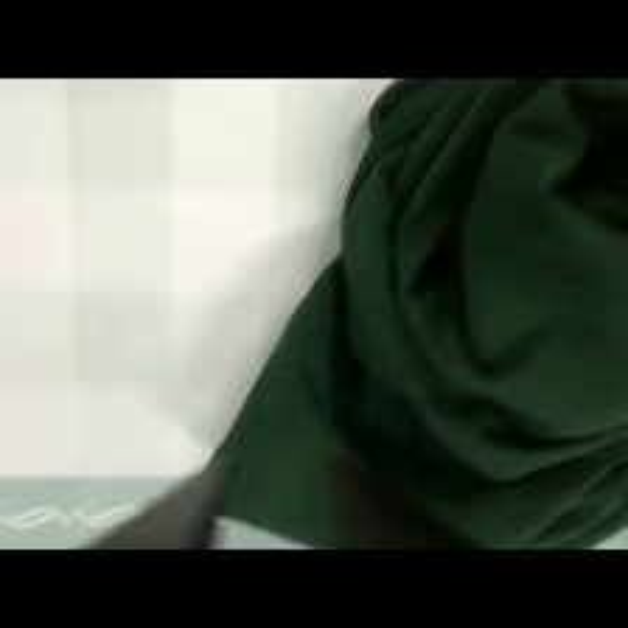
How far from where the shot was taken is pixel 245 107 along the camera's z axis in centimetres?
26.0

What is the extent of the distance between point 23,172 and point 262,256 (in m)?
0.102

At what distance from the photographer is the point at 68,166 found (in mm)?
261

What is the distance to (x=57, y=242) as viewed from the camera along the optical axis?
0.267m

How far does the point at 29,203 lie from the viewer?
10.33 inches

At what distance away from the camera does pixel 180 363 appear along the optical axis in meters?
0.281

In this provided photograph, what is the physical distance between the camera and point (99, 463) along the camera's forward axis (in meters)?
0.290

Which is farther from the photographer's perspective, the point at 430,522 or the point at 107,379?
the point at 107,379

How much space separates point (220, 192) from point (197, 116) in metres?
0.031

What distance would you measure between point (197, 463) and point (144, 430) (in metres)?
0.029

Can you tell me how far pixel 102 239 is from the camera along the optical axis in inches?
10.56

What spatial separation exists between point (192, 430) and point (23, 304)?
9.1 cm

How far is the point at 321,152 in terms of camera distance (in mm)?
266

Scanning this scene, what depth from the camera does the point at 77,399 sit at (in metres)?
0.284

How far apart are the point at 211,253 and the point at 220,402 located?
0.067 metres

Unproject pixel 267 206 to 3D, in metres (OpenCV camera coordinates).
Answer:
(-0.002, -0.060, 0.269)

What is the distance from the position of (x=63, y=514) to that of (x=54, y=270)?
0.371 ft

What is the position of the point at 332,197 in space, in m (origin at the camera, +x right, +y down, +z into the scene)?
(0.025, -0.064, 0.273)

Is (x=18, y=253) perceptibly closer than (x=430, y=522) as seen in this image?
No

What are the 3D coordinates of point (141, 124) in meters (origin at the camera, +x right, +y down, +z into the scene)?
(-0.053, -0.091, 0.260)
